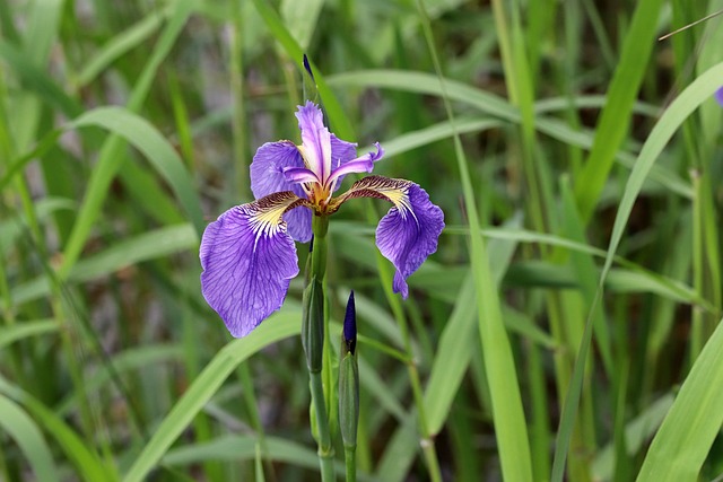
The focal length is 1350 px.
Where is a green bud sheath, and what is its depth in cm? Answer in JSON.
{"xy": [313, 325], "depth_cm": 47.0}
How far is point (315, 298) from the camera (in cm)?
46.7
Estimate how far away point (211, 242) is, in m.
0.452
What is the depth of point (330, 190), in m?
0.480
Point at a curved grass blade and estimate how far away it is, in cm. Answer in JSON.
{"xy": [151, 152], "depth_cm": 61.9}
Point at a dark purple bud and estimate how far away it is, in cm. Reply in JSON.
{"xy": [350, 325], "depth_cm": 47.3}
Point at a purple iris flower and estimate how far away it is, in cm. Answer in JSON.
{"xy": [277, 224], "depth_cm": 46.4}
